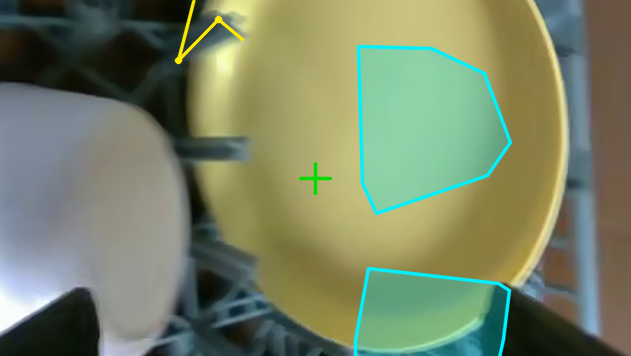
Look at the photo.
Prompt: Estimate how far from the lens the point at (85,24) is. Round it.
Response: ~23 cm

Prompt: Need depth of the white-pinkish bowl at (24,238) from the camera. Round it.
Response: ~14 cm

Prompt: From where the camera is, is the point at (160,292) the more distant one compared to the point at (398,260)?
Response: nope

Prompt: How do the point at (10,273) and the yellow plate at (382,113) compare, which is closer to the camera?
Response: the point at (10,273)

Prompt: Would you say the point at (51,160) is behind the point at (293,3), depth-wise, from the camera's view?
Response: nope

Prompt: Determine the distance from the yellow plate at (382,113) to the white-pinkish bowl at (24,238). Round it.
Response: ~16 cm

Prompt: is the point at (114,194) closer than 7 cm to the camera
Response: nope

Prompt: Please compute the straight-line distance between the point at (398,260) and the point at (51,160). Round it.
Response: ~15 cm

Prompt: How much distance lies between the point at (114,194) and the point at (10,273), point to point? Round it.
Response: ~4 cm

